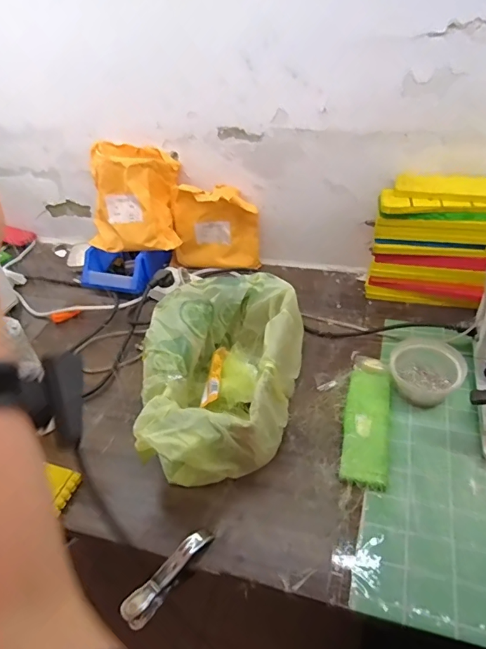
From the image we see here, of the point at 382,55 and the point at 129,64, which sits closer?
the point at 382,55

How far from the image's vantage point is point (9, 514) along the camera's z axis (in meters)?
0.26

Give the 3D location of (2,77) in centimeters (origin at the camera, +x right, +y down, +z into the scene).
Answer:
(-44.2, -45.3, 81.5)

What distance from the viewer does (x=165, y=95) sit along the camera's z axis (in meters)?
0.76

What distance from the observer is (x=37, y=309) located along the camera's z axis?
858mm

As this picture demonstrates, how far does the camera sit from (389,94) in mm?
658

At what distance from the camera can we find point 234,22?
664 millimetres

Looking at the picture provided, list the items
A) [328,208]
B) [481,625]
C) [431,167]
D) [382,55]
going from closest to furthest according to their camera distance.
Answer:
[481,625] → [382,55] → [431,167] → [328,208]

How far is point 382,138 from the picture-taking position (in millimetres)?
699

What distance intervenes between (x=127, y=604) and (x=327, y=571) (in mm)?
215

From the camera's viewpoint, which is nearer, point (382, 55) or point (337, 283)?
point (382, 55)

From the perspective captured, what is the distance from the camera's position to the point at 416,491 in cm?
53.3

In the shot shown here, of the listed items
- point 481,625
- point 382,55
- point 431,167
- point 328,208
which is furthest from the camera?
point 328,208

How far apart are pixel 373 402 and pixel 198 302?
285mm

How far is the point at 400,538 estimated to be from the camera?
0.49 meters

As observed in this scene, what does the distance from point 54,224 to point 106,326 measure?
1.279 ft

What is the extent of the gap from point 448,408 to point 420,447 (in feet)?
0.25

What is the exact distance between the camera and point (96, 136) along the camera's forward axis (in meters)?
0.86

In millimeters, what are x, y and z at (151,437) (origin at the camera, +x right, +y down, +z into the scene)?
(-99, 123, 482)

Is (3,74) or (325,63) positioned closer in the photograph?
(325,63)

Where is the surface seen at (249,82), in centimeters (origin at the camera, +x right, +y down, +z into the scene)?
(1.0, -38.5, 70.5)

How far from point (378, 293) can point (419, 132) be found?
266 mm

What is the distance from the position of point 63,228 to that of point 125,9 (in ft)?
1.61
